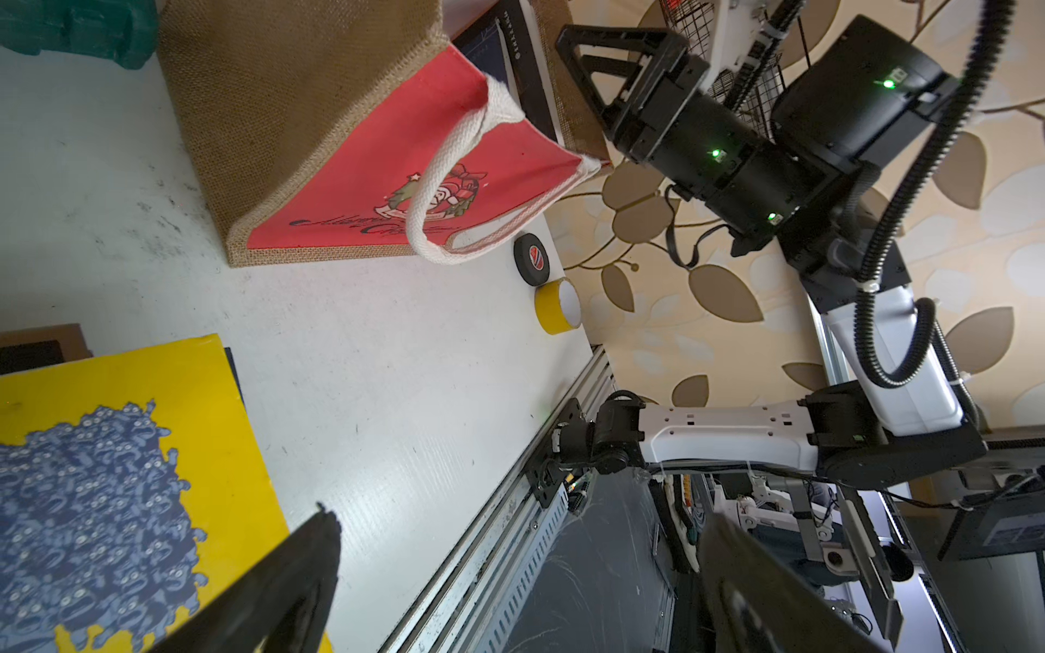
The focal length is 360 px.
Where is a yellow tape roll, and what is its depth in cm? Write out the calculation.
Position in the image: (557, 302)
Edge pixels: (550, 282), (565, 331)
Apparent size = sqrt((565 - 550)^2 + (331 - 282)^2) = 51 px
True size ≈ 8.4 cm
Depth = focal length * true size / apparent size = 360 * 8.4 / 51 = 59.3 cm
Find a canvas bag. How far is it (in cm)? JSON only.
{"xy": [343, 121], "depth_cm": 18.8}
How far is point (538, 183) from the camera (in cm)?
33.6
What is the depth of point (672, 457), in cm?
47.7
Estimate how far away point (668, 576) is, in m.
0.855
